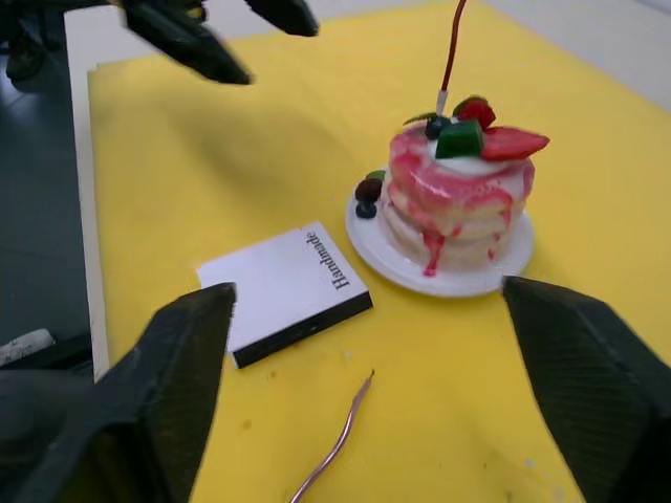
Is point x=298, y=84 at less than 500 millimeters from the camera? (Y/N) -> Y.
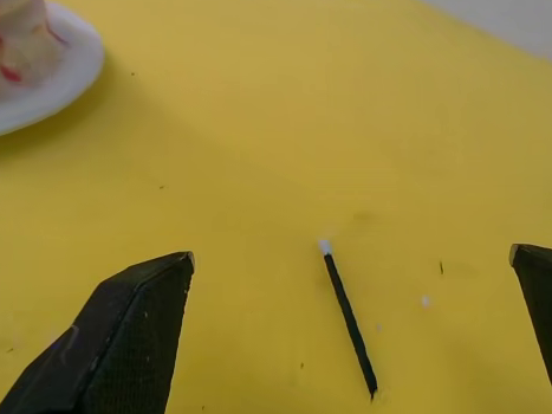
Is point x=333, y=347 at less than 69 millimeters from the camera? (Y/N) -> N.
